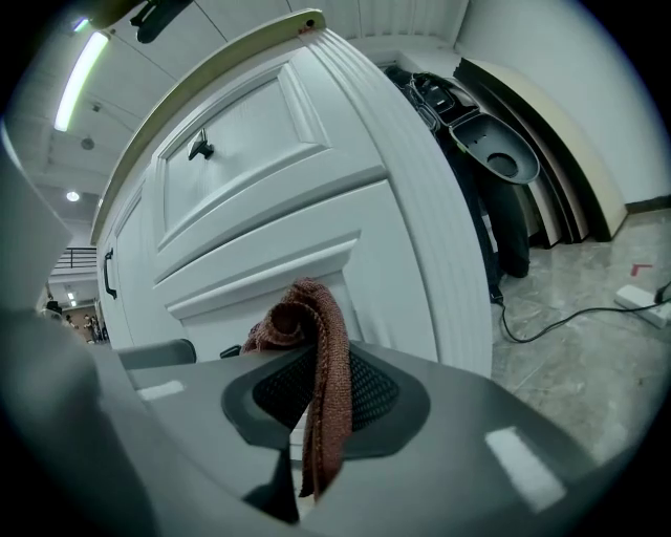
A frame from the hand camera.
**Question:** how far apart the spot at pixel (249, 155) and the reddish-brown cloth at (311, 314)
**Answer:** roughly 14.7 centimetres

**Question:** distance from camera to the spot at pixel (346, 193)?
**Answer:** Around 10.3 centimetres.

**Question:** For this image, determine the depth of the reddish-brown cloth at (311, 314).
**Answer:** Roughly 9.1 centimetres.

**Question:** How far does the spot at pixel (249, 155) lie from the point of view of this shot?
**Answer:** Looks like 11.8 centimetres.

**Question:** Camera distance of the spot at pixel (415, 153)?
**Answer:** Estimated at 9.6 centimetres.

**Question:** If I'm looking through this camera, how far away is the spot at pixel (467, 249)?
**Answer:** Its depth is about 9.5 centimetres.

**Question:** What depth would a depth sensor at the camera report for the spot at pixel (410, 321)?
**Answer:** I'd estimate 10.2 centimetres.

